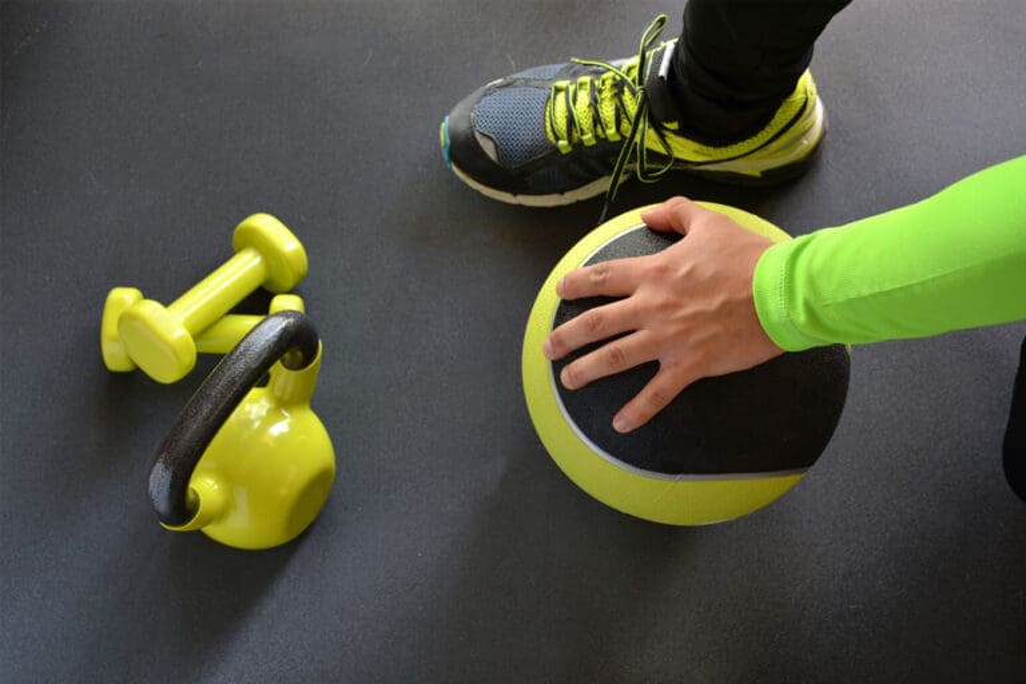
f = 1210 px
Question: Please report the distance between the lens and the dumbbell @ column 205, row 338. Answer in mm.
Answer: 923 millimetres.

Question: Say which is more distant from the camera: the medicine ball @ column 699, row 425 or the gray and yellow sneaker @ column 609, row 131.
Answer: The gray and yellow sneaker.

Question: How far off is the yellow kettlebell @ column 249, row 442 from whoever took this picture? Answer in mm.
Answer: 871 millimetres.

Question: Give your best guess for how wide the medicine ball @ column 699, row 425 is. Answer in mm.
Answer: 205 millimetres.

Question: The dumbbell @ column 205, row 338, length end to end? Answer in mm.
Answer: 157 millimetres.

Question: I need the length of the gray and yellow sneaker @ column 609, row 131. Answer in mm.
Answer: 299 millimetres.

